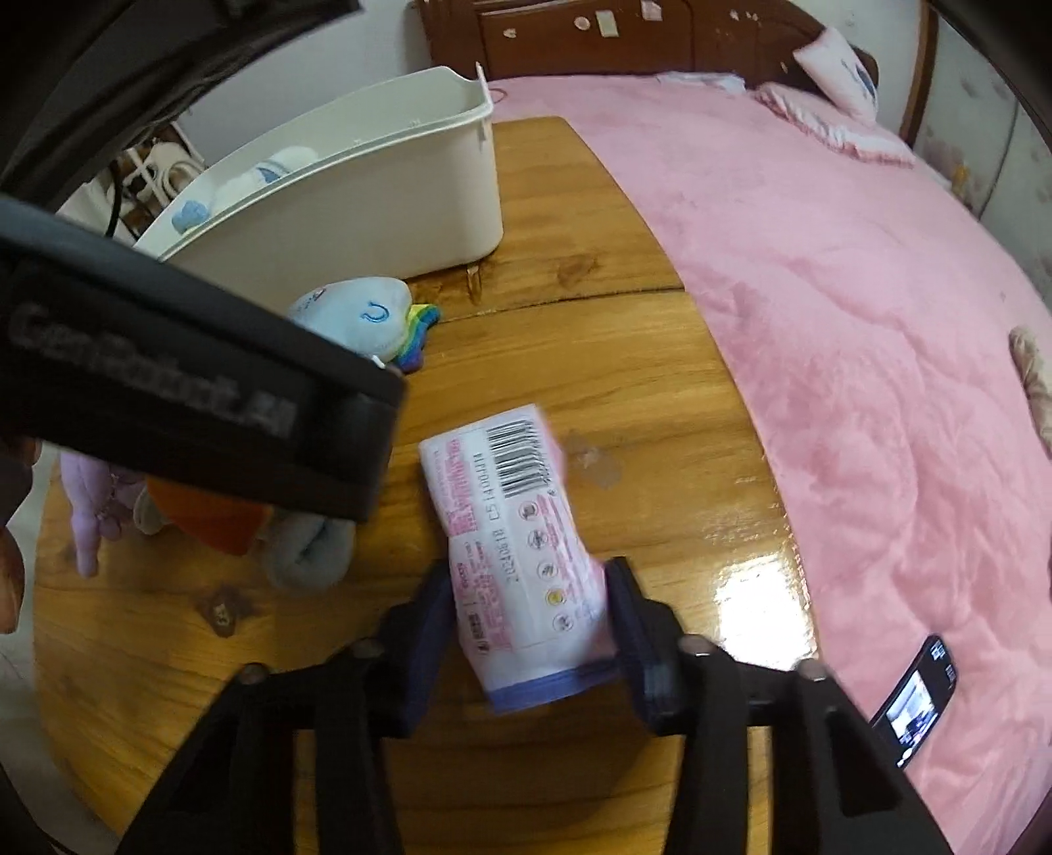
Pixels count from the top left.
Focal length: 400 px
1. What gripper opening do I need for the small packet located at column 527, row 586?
About 3.8 cm
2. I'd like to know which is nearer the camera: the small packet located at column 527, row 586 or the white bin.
The small packet
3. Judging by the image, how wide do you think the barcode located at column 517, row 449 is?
About 1.5 cm
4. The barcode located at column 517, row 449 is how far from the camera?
About 12.5 cm
